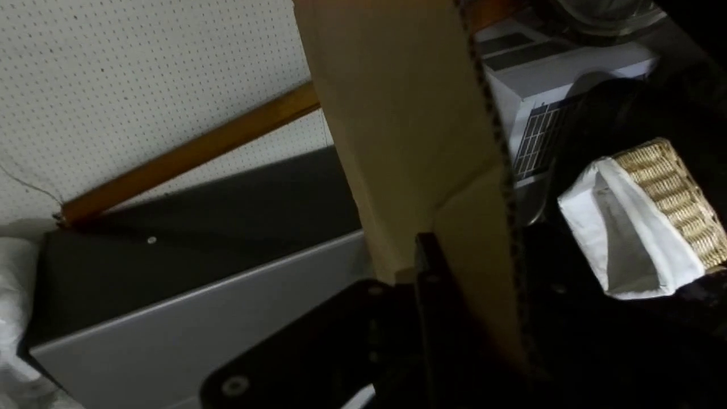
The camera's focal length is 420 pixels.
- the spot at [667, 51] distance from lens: 1.235 m.
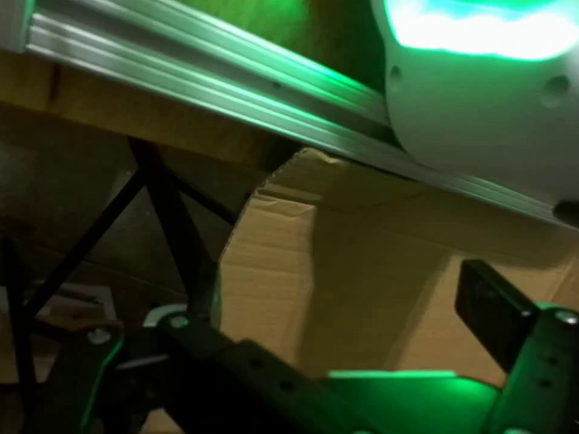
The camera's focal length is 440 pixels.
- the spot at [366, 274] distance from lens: 0.364 m.
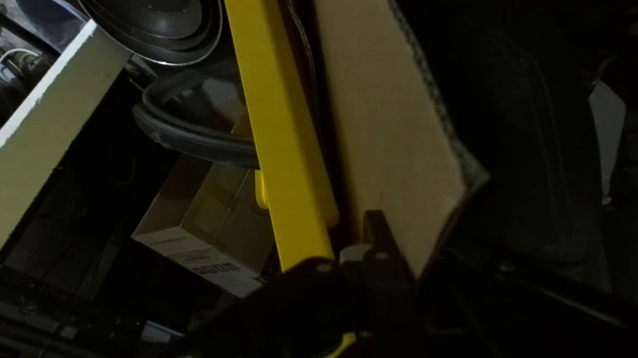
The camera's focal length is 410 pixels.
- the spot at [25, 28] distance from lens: 1.291 m.
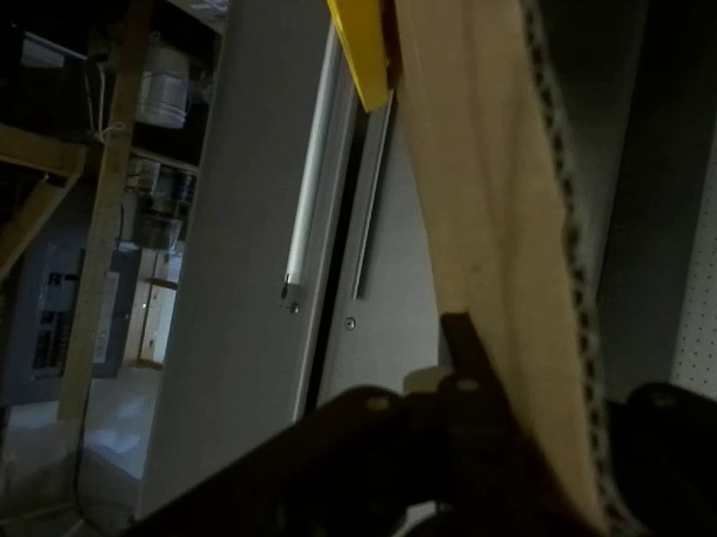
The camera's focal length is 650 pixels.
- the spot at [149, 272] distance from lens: 3.363 m.
